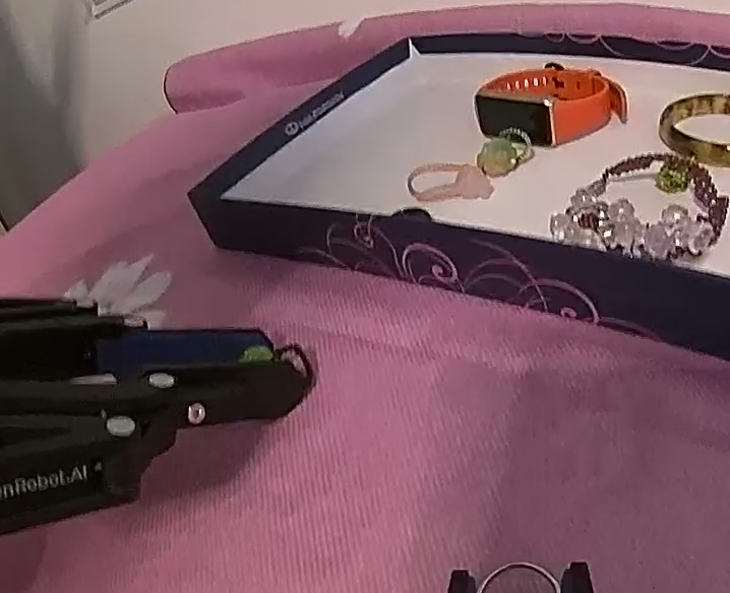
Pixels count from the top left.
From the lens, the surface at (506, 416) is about 16.5cm away.
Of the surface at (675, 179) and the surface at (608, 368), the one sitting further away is the surface at (675, 179).
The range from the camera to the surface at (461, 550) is 13.6cm.
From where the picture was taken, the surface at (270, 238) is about 27.0cm away.
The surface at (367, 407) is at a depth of 18.5cm.
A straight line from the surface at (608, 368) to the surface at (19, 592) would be 20.4cm long.
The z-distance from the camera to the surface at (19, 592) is 17.2cm.
